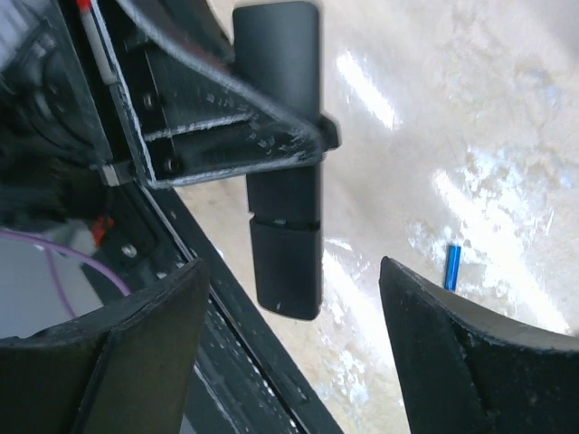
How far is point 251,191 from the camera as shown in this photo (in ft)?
0.582

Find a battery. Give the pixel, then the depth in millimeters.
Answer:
[452, 267], 323 millimeters

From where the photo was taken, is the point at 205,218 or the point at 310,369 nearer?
the point at 310,369

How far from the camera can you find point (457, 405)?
0.077 meters

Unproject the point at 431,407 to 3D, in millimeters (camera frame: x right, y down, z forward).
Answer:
(35, 48, 92)

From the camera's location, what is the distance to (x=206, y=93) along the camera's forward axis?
155 mm

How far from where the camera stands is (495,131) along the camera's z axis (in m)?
0.317

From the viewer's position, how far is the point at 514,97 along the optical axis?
1.021 feet

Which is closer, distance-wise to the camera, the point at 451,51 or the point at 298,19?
the point at 298,19

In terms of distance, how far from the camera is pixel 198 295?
0.438 ft

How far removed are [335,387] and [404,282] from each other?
29.5cm

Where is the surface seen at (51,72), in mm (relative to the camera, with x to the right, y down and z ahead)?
(-123, -75, 176)

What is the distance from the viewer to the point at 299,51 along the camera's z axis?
14.2 centimetres

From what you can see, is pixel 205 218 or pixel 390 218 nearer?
pixel 390 218

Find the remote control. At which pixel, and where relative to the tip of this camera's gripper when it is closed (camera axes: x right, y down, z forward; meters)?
[282, 172], offset (-0.005, -0.041, 0.017)

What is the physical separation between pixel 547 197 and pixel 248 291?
0.302 meters

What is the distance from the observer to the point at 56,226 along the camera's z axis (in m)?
0.358

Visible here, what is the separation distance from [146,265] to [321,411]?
0.258 metres

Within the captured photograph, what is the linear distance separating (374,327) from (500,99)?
24.2cm
